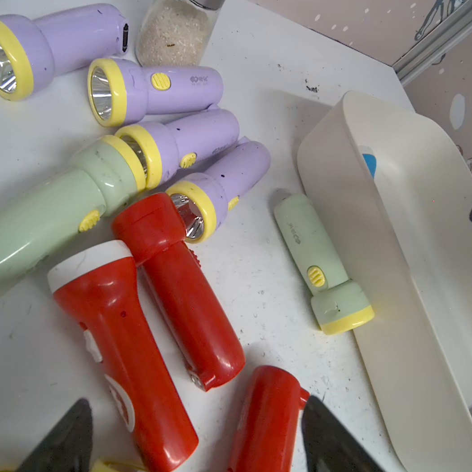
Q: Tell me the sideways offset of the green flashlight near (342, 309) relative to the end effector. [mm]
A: 122mm right.
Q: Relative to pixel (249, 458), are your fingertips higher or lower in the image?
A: Higher.
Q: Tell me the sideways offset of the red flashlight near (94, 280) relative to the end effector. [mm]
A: 52mm left.
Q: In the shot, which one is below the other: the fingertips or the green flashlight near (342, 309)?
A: The fingertips.
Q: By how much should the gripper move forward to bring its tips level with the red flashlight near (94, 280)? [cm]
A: 6.8cm.
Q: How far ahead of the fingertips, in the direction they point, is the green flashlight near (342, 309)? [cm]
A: 13.5cm.
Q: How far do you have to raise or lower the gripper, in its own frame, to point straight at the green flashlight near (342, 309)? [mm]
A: 75mm down.
